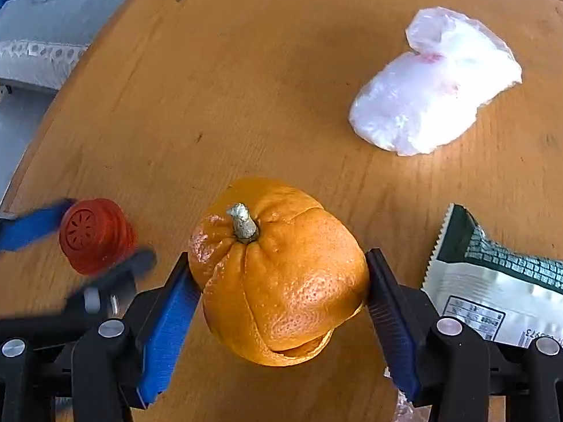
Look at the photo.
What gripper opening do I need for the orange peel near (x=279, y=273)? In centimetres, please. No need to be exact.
Approximately 5 centimetres.
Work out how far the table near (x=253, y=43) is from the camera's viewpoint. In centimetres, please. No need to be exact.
23 centimetres, roughly.
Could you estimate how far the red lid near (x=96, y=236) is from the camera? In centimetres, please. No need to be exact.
The camera is 16 centimetres from the red lid near (x=96, y=236).
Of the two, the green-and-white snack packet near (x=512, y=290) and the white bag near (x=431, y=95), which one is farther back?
The white bag, by depth.
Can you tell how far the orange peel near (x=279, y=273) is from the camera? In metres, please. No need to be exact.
It's 0.09 metres away.
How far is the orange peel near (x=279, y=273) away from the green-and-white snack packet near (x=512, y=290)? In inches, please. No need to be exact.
That's roughly 4 inches.
